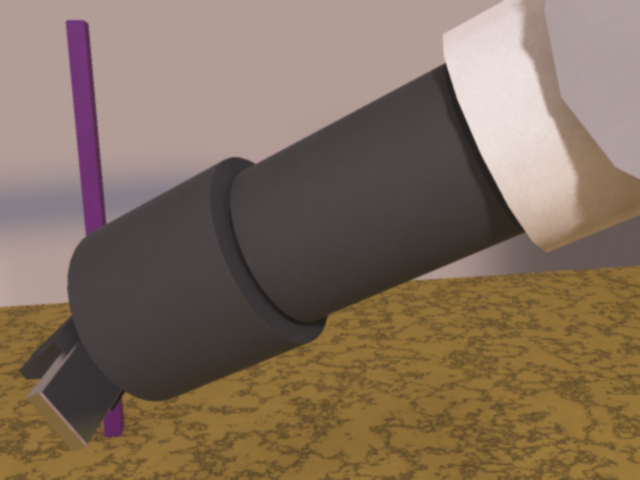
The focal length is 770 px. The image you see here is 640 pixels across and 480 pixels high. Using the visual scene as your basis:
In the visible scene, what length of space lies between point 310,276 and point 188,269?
34 mm

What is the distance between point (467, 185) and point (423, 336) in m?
3.302

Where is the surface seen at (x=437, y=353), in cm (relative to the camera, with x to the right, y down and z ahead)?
(48.9, 47.2, 320.8)

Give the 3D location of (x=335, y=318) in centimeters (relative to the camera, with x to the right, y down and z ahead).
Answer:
(7.5, 38.2, 375.2)

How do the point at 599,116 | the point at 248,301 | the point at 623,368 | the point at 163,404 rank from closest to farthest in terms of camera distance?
the point at 599,116
the point at 248,301
the point at 163,404
the point at 623,368

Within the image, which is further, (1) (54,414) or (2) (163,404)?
(2) (163,404)

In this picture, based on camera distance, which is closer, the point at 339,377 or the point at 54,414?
the point at 54,414

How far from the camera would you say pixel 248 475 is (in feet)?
7.350

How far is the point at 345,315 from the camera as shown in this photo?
12.453 feet

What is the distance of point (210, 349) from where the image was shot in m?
0.223

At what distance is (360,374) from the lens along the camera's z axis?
9.851 ft

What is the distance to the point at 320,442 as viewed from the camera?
2.434 m

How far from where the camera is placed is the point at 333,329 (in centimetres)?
358.0

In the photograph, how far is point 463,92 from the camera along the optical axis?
18.0 cm

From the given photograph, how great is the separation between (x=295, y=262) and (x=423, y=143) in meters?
0.047

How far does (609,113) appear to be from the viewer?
160 mm

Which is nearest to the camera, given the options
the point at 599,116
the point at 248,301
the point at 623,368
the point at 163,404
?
the point at 599,116

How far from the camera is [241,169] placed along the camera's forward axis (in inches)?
9.42

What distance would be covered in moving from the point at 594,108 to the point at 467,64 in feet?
0.112

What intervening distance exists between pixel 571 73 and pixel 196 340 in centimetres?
12.4

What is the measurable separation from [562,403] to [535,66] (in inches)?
105.58

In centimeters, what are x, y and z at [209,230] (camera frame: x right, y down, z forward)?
(-3.0, -0.3, 21.1)
